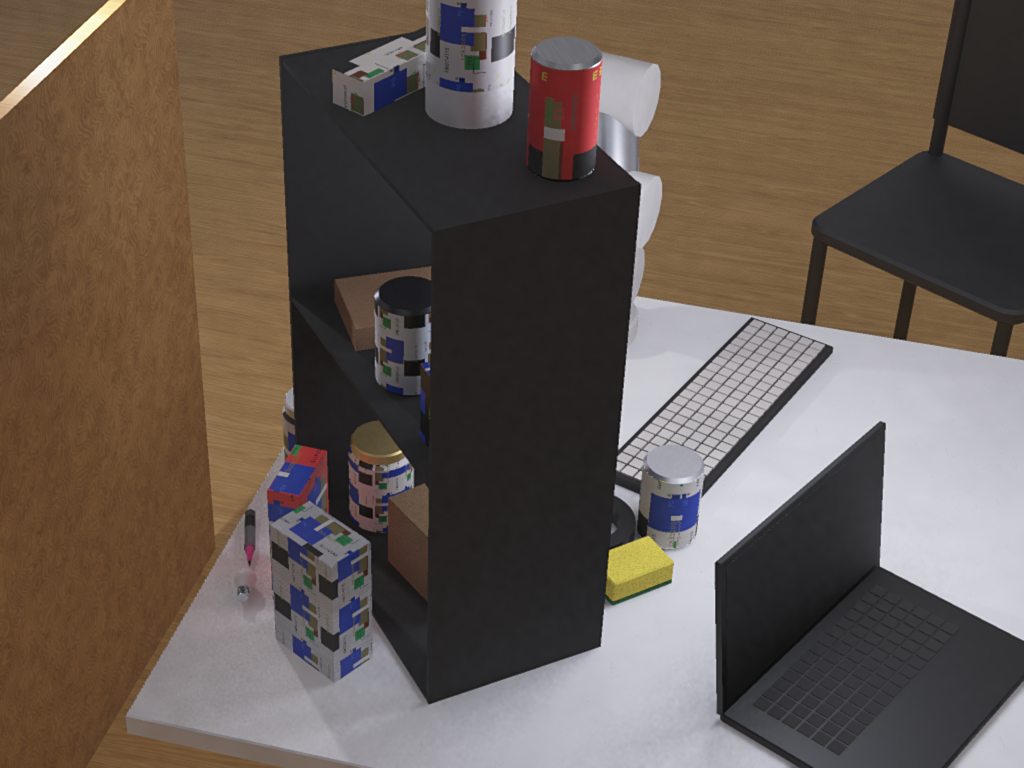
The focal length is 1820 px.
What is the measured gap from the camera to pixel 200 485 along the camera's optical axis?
3.07 m

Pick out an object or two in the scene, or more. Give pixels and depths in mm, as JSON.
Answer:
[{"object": "marker", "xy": [249, 534], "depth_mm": 2191}, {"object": "box", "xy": [382, 75], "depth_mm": 1811}]

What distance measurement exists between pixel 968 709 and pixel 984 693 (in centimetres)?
3.4

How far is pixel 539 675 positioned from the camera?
2034 mm

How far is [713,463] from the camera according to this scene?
2.33 metres

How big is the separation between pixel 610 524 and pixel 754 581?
0.17 meters

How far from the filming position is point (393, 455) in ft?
7.04

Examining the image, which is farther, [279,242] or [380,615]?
[279,242]

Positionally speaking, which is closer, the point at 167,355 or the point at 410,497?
the point at 410,497

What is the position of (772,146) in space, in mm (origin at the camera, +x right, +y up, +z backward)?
(642, 586, -4491)

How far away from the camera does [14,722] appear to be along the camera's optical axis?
2495 millimetres

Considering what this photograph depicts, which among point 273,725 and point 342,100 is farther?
point 273,725

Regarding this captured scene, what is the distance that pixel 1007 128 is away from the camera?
133.21 inches

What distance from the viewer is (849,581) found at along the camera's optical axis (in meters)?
2.13

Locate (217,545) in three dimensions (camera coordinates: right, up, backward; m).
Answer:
(-0.519, -0.285, -3.209)

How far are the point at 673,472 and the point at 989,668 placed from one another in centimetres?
42.2

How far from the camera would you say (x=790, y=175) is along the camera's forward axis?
4374 millimetres

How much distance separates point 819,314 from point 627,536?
5.888 feet
